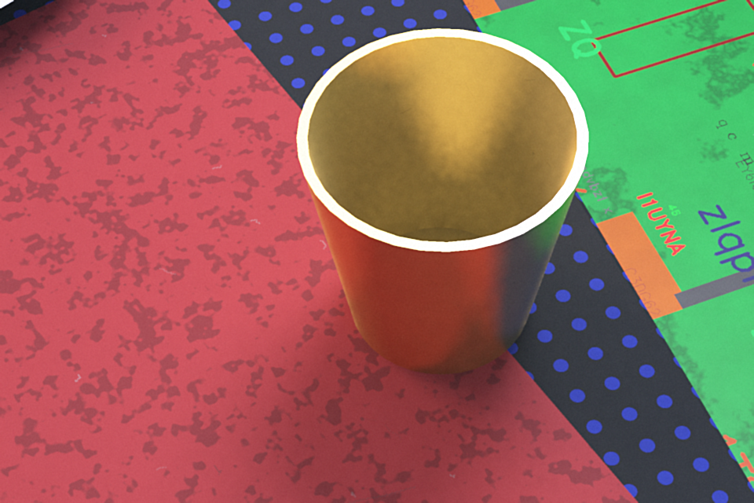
dist the cup seen at [441, 178] to the point at [426, 236]? 25 mm
dist the point at [422, 47] to the point at [488, 474]? 137 mm
dist the point at [697, 78] to the point at [582, 188]? 176 mm
dist the point at [333, 122] to the point at [523, 233]? 80 mm
